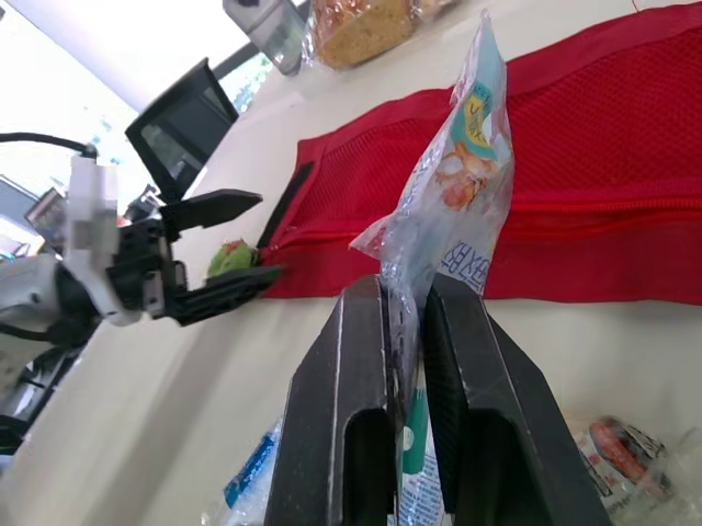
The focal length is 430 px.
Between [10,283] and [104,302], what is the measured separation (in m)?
0.06

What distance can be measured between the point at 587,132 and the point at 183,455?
324mm

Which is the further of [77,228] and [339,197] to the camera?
[339,197]

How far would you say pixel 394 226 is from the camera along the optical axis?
8.6cm

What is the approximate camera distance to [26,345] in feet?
0.94

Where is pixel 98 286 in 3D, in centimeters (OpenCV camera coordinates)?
(-16.3, 1.5, 27.2)

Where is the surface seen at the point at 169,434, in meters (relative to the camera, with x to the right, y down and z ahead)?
(-0.140, 0.131, 0.323)

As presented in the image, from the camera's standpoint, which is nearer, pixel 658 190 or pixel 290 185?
pixel 658 190

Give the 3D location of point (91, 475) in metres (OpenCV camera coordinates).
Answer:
(-0.224, 0.183, 0.363)

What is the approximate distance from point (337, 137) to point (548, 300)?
0.28 meters

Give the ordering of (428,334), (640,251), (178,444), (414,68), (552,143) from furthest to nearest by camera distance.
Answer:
1. (414,68)
2. (178,444)
3. (552,143)
4. (640,251)
5. (428,334)

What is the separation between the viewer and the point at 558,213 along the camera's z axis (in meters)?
0.20

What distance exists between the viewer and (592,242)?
0.18m

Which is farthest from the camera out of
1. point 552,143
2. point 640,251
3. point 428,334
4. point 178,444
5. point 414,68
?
point 414,68

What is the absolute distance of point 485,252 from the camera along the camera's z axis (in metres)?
0.10

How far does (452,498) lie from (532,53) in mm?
306

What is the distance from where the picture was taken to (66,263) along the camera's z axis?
0.26 m

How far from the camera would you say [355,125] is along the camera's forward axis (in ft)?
1.29

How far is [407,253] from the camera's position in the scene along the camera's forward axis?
82 mm

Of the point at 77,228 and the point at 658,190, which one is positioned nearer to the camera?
the point at 658,190

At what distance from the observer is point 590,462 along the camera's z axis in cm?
13.9

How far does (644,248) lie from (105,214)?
0.922ft
